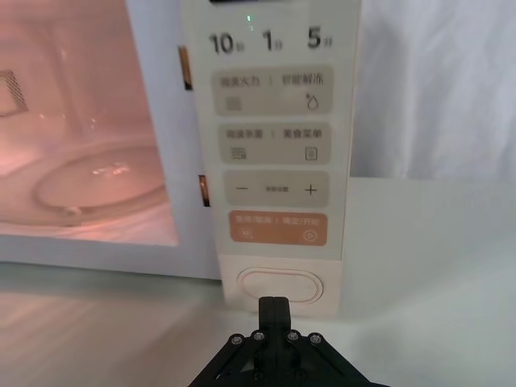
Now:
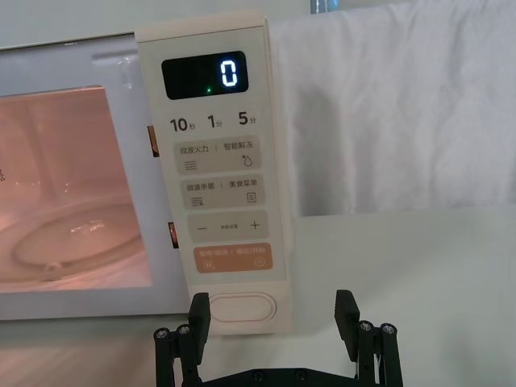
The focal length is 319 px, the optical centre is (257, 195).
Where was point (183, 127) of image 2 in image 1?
[227, 48]
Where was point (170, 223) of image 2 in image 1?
[201, 176]
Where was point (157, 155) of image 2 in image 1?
[190, 88]
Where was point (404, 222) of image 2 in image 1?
[471, 195]
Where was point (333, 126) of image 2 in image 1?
[397, 73]
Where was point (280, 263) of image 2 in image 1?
[336, 240]
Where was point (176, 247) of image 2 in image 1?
[206, 205]
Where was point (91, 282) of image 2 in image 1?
[110, 234]
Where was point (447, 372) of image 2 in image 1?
out of view
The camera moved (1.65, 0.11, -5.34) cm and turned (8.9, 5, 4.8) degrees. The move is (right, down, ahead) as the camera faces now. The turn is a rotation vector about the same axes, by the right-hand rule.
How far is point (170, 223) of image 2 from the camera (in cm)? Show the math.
Same point in image 1: (201, 176)
Lens distortion: small
Corrected for the turn = (201, 176) rotated by (-8.9, -5, -4.8) degrees = (172, 232)
Disparity in y = 232 − 223 = 9 px, too small to triangulate
Depth by eye ≈ 23.4 cm
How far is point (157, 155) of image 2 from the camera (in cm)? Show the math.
Same point in image 1: (190, 88)
Lens distortion: small
Corrected for the turn = (190, 88) rotated by (-8.9, -5, -4.8) degrees = (157, 146)
Disparity in y = 146 − 155 = -9 px, too small to triangulate
Depth by eye ≈ 21.6 cm
